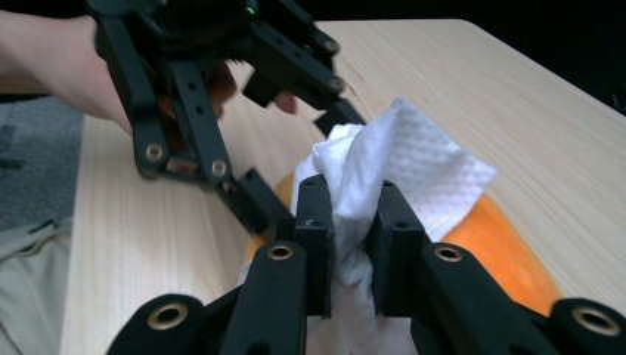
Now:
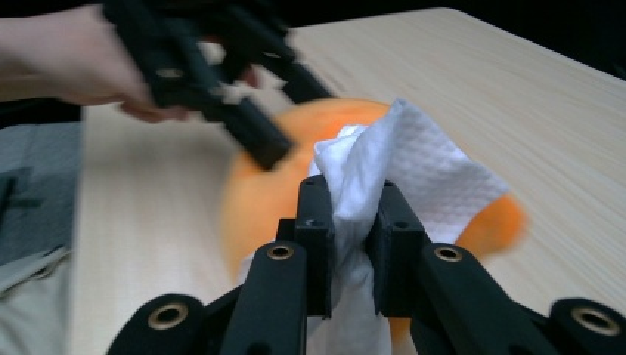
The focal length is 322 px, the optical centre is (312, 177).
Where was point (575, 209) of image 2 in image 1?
[573, 245]
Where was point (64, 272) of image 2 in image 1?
[52, 251]
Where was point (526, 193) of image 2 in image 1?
[528, 223]
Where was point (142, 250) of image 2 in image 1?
[142, 245]
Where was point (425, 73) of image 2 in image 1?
[438, 87]
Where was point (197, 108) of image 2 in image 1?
moved
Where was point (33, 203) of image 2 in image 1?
[14, 164]
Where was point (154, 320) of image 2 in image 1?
on the gripper
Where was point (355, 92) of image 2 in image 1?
[367, 98]
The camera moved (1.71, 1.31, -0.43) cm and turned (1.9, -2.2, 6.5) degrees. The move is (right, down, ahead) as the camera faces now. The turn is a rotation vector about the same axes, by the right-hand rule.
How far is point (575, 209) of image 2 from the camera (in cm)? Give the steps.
In image 1: (573, 245)
Lens distortion: small
Without the rotation = (573, 245) rotated by (-1.9, 2.2, -6.5) degrees = (603, 227)
Disparity in x = 603 - 575 = 28 px
Pixels from centre = 603 - 312 = 291 px
Depth = (focal length * move right - pixels from centre * move ahead) / disparity = (322 * 1.71 - 291 * (-0.43)) / 28 = (550.62 - (-125.13)) / 28 = 675.75 / 28 = 24.1 cm
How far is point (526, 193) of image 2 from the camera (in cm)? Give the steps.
In image 1: (528, 223)
Lens distortion: small
Without the rotation = (528, 223) rotated by (-1.9, 2.2, -6.5) degrees = (552, 209)
Disparity in x = 552 - 526 = 26 px
Pixels from centre = 552 - 312 = 240 px
Depth = (focal length * move right - pixels from centre * move ahead) / disparity = (322 * 1.71 - 240 * (-0.43)) / 26 = (550.62 - (-103.2)) / 26 = 653.82 / 26 = 25.1 cm
